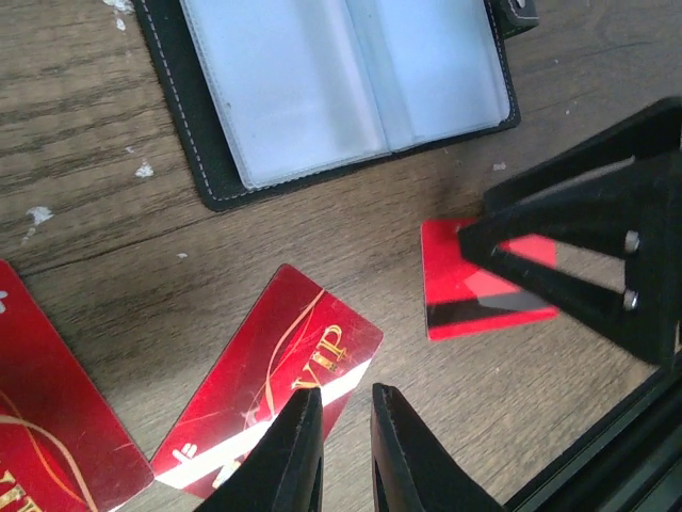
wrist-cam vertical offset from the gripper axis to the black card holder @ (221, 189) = 32 mm up.
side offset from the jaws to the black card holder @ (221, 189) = 44 mm to the left.
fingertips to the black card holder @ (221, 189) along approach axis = 71 mm.
